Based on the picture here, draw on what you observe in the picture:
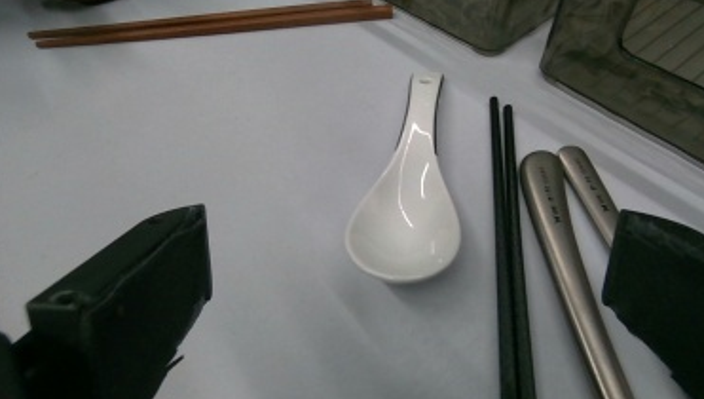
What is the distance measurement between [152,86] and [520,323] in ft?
0.784

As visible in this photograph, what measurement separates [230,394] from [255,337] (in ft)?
0.065

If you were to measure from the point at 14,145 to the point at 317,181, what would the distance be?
181 millimetres

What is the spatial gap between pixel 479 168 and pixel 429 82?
2.07 inches

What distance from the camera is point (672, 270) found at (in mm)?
70

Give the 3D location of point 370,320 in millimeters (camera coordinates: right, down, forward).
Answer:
(7, 44, 150)

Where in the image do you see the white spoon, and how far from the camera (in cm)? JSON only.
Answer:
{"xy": [408, 217], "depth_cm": 16.1}

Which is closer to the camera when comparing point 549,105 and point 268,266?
point 268,266

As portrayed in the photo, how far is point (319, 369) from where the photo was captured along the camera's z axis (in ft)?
0.468

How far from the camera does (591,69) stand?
0.613ft

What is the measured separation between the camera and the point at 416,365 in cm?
13.9

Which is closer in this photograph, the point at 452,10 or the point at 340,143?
the point at 340,143

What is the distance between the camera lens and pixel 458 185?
7.11 inches

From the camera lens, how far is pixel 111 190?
0.672ft

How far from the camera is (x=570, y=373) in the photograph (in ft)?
0.432

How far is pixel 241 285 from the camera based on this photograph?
0.165 m

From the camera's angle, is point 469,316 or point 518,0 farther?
point 518,0

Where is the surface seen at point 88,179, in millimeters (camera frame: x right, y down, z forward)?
(-133, -10, 211)
